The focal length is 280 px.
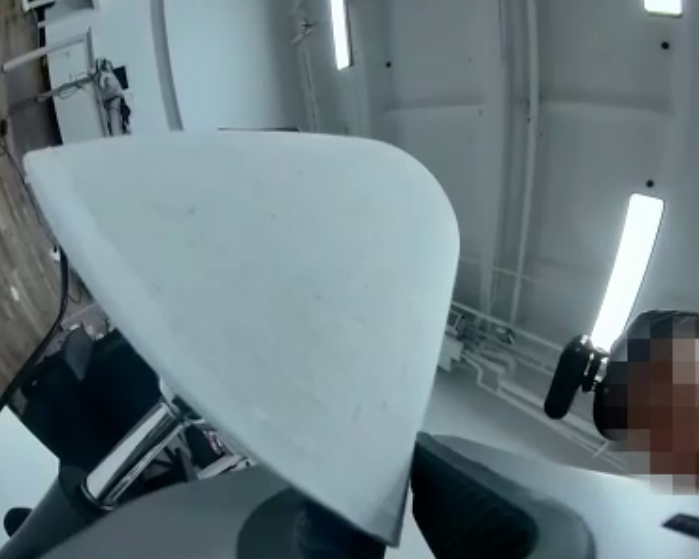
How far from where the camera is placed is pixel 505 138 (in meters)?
2.091

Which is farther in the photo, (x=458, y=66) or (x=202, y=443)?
(x=458, y=66)

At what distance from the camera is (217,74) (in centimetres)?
308.0

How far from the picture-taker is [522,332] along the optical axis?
228.7 cm

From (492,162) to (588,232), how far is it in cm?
107.2

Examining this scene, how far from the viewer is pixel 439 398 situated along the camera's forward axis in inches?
118.80

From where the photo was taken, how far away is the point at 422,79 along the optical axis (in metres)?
2.638

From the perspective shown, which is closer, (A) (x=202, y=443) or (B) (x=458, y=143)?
(A) (x=202, y=443)

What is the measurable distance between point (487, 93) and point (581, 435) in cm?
319.3

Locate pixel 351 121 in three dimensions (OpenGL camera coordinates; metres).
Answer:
(-0.029, 2.071, -3.515)

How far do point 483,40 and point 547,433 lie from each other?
3926 mm

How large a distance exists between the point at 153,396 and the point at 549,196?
305.2cm

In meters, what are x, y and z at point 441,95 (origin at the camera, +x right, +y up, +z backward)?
(0.872, 1.913, -2.540)

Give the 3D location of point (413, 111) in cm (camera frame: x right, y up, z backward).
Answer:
(64.7, 186.9, -285.9)

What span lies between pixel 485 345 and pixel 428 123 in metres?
2.523

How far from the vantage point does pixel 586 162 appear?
1764mm

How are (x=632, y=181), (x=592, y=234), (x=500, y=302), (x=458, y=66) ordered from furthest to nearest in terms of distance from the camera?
1. (x=500, y=302)
2. (x=458, y=66)
3. (x=592, y=234)
4. (x=632, y=181)

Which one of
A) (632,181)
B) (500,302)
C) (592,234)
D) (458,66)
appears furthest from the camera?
(500,302)

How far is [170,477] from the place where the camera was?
863 millimetres

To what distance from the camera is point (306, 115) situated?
388.4cm

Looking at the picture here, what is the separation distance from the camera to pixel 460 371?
327.5cm

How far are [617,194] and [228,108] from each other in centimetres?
430.3

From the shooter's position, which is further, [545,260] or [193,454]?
[545,260]
